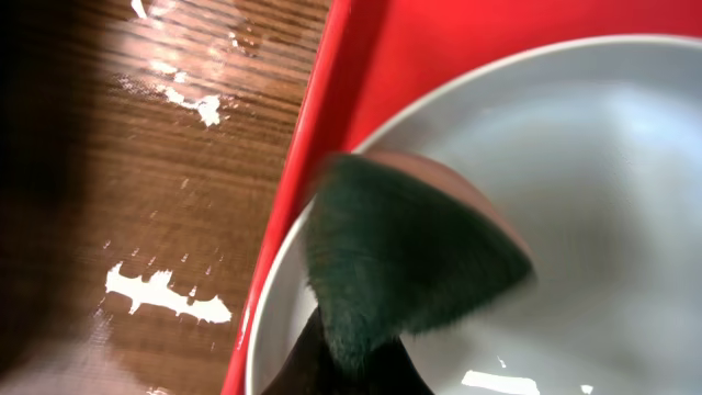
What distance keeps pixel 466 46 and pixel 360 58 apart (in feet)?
0.10

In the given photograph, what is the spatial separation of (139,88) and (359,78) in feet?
0.20

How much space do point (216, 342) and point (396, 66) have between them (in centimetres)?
10.5

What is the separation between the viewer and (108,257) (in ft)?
0.36

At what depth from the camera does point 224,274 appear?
0.371ft

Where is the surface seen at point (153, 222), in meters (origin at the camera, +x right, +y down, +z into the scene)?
(-0.061, 0.007, 0.108)

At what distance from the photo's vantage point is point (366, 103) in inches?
3.98

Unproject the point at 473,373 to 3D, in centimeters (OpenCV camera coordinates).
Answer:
(4.3, 6.2, 12.6)

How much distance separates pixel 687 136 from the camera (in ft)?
0.35

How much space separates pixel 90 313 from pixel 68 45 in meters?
0.08

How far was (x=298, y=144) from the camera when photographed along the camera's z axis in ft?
0.30

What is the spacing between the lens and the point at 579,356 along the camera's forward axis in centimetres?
12.8

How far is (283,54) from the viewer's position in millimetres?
99

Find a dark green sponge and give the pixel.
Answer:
(406, 252)

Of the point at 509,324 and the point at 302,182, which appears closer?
the point at 302,182

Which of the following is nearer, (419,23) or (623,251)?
(419,23)

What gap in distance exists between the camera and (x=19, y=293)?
112 millimetres
